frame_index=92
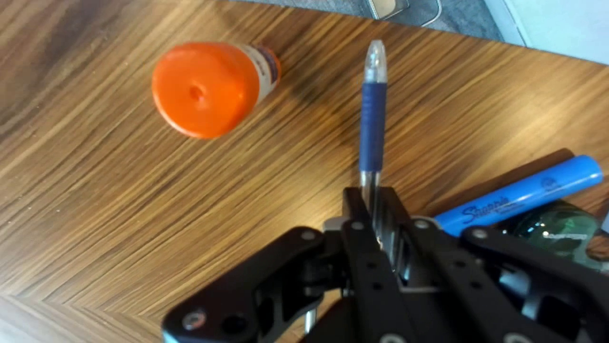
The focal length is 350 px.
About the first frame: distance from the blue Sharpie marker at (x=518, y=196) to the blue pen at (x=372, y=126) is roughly 0.106 m
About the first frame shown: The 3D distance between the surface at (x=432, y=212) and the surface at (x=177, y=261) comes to 0.172 m.
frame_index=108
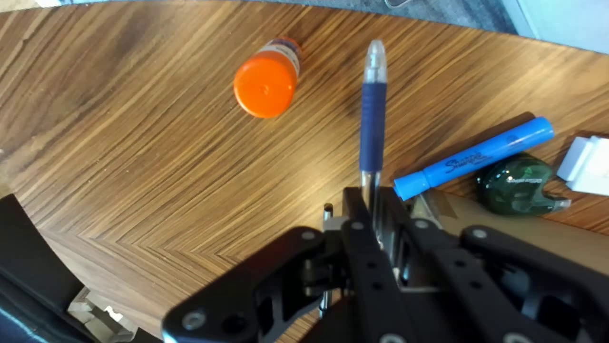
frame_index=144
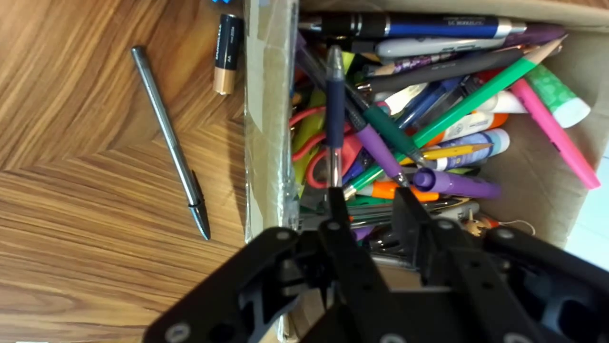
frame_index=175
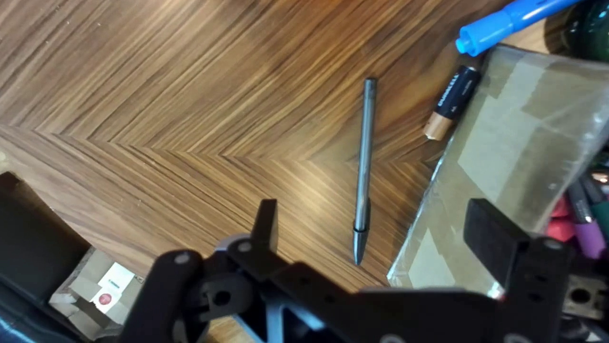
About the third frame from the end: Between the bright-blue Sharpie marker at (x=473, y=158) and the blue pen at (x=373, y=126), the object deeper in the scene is the bright-blue Sharpie marker.
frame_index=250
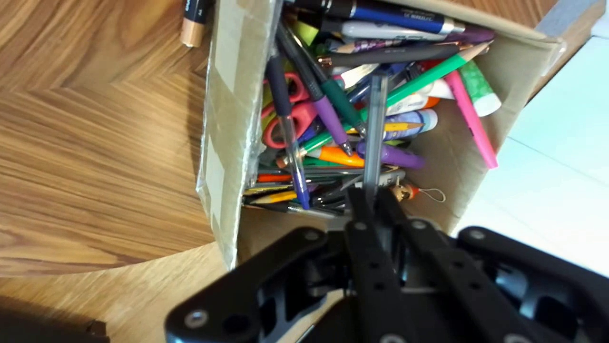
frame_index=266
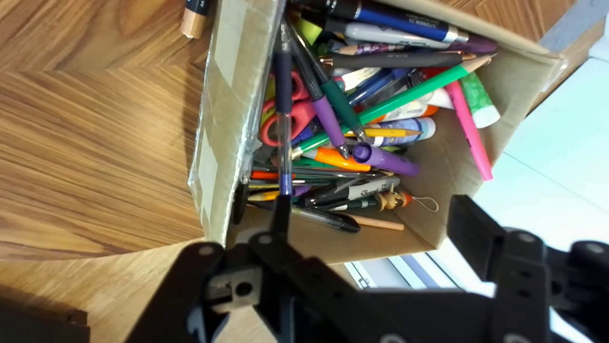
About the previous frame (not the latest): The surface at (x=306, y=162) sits 0.291 m from the camera.
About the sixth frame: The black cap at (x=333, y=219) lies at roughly 0.333 m from the camera.
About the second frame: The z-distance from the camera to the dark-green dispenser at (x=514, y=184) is 0.265 m.
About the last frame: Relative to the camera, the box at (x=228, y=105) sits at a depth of 0.200 m.
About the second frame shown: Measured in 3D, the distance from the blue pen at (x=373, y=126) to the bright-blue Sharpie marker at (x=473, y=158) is 0.135 m.
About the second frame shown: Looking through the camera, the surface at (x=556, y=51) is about 0.241 m away.
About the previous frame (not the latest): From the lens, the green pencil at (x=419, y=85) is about 0.254 m away.
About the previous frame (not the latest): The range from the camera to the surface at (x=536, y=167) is 0.789 m.
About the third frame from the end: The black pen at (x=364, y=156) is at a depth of 0.244 m.
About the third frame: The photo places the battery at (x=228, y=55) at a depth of 0.224 m.
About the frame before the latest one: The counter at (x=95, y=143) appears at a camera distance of 0.257 m.
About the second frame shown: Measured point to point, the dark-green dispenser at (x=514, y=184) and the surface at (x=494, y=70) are 0.086 m apart.
